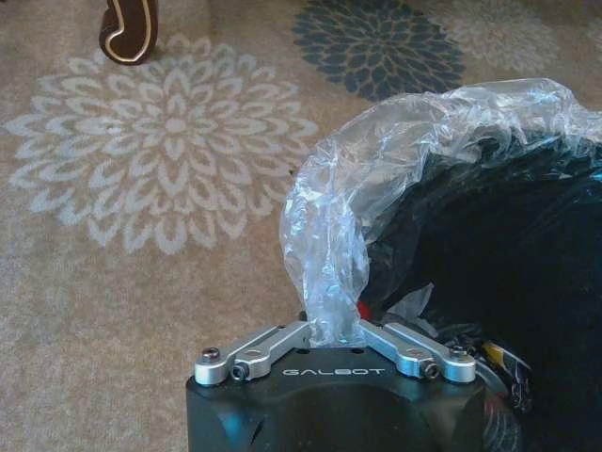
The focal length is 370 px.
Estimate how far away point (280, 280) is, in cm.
49.5
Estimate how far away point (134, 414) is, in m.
0.390
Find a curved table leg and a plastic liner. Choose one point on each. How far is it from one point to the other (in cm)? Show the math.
Curved table leg: pixel (130, 24), depth: about 57.5 cm
Plastic liner: pixel (463, 134), depth: about 17.6 cm
Difference across the image: about 44.5 cm
Depth difference = 57.5 - 17.6 = 39.9 cm
Distance = sqrt(difference across the image^2 + depth difference^2) = sqrt(44.5^2 + 39.9^2) = 59.8 cm
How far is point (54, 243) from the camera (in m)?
0.463
